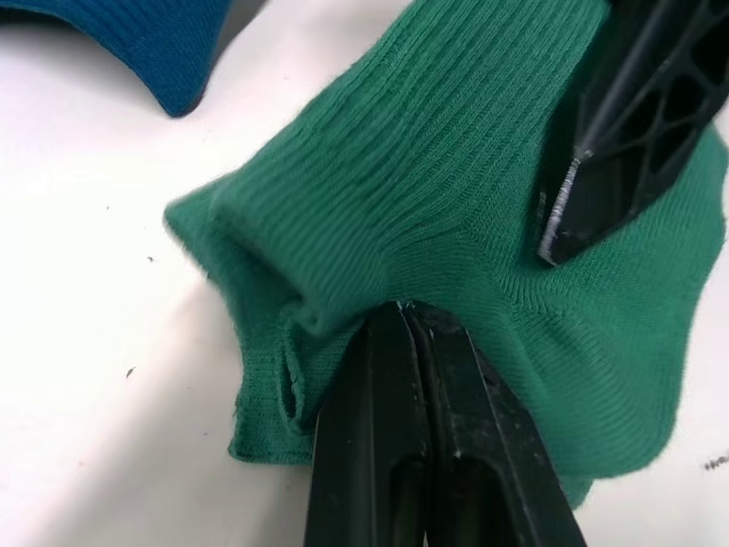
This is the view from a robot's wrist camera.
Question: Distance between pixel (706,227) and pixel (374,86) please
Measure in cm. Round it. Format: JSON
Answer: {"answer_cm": 9}

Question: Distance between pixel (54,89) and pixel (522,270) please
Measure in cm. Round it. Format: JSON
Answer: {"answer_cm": 15}

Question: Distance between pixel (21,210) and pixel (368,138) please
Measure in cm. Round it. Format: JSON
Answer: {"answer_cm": 10}

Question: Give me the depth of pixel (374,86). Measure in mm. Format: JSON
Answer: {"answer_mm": 77}

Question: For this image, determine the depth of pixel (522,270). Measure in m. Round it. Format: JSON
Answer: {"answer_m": 0.10}

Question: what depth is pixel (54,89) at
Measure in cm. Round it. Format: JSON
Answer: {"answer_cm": 14}

